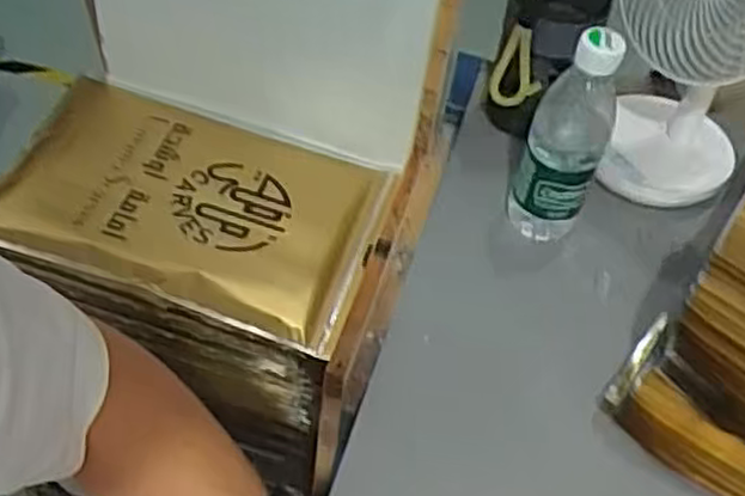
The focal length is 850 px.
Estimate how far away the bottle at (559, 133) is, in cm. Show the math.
Endpoints: (613, 30), (525, 238)
Real size ≈ 17.7 cm
Size in the image = √((613 − 525)² + (238 − 30)²) = 226 px
Depth = focal length × real size ÷ size in the image = 850 × 17.7 ÷ 226 = 66.6 cm
